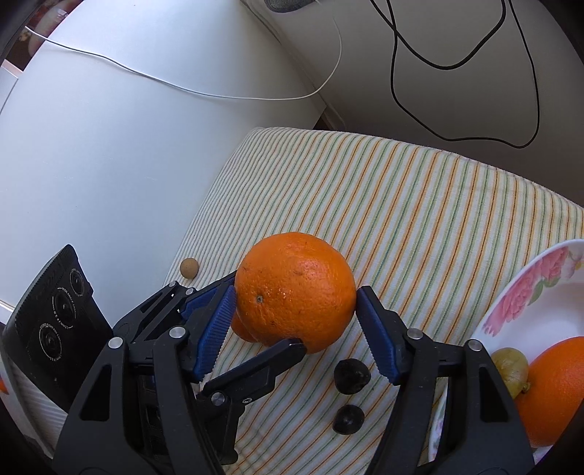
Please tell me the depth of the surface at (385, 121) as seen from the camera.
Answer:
36.6 cm
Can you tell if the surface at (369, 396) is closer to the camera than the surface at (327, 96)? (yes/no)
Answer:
yes
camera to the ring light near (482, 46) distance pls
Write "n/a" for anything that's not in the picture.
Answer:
n/a
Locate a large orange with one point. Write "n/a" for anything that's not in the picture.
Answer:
(296, 289)
